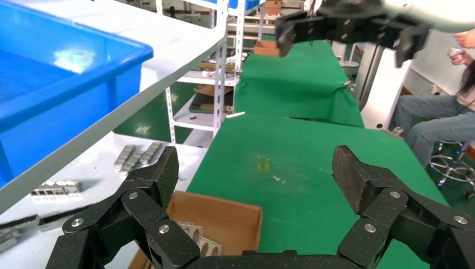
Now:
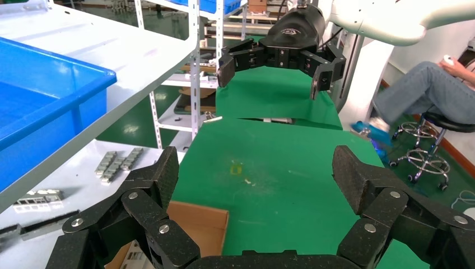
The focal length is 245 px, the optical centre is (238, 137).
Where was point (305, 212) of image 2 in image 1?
[341, 212]
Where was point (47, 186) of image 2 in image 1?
[65, 177]
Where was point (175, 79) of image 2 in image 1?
[192, 76]
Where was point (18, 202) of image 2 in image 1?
[37, 192]
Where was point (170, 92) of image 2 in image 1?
[183, 92]
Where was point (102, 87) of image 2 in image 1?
[139, 61]
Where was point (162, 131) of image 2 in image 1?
[176, 129]
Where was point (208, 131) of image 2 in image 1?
[231, 126]
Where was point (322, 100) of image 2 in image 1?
[345, 99]
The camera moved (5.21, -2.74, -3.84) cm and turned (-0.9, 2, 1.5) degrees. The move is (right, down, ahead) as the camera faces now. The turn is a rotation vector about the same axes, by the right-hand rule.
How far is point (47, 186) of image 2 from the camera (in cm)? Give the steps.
In image 1: (65, 177)
Lens distortion: small
Without the rotation = (65, 177) rotated by (0.9, -2, -1.5) degrees = (53, 179)
Disparity in y = 179 - 186 = -7 px, too small to triangulate
Estimated depth: about 74.8 cm
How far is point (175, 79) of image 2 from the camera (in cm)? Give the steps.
In image 1: (192, 76)
Lens distortion: small
Without the rotation = (192, 76) rotated by (0.9, -2, -1.5) degrees = (181, 73)
Disparity in x = 181 - 175 = 6 px, too small to triangulate
Estimated depth: about 156.4 cm
